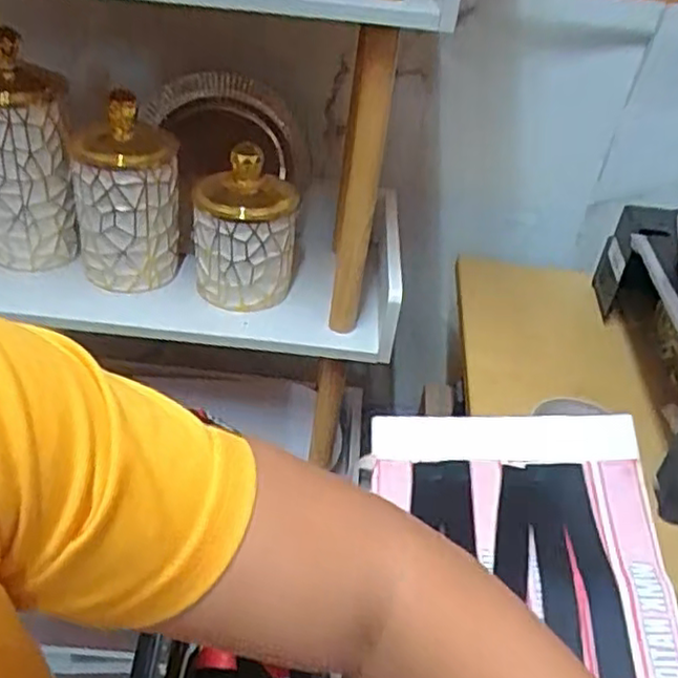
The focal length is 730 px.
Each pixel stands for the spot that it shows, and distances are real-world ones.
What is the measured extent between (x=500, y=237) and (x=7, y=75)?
2.243ft

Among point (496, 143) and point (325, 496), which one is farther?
point (496, 143)

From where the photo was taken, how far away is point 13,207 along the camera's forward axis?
753 millimetres

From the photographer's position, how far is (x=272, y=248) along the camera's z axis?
734 millimetres

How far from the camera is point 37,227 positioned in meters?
0.77

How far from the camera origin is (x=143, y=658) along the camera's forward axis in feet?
2.91

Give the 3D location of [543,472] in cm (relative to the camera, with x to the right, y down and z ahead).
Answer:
(16.2, 10.6, 58.3)

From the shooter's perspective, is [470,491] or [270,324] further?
[270,324]

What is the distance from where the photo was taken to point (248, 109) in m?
0.93

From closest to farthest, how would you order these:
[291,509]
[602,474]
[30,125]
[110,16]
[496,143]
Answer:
1. [291,509]
2. [602,474]
3. [30,125]
4. [110,16]
5. [496,143]

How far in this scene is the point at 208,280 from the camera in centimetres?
75.3

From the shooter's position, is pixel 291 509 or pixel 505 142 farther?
pixel 505 142

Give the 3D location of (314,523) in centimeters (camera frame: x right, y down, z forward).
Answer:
(-1.0, 7.6, 30.2)

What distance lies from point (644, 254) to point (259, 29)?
1.737ft

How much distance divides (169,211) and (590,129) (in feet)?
1.95

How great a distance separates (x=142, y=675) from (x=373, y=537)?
2.288 feet

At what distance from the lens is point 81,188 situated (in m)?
0.73

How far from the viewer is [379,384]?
1.03 m

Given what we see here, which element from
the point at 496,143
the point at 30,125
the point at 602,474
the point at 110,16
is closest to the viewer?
the point at 602,474

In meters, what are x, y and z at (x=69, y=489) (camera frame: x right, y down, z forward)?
(-0.089, 0.050, 0.240)

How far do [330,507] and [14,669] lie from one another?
131 mm

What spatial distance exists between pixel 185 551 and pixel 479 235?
905 mm

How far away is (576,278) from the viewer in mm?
867
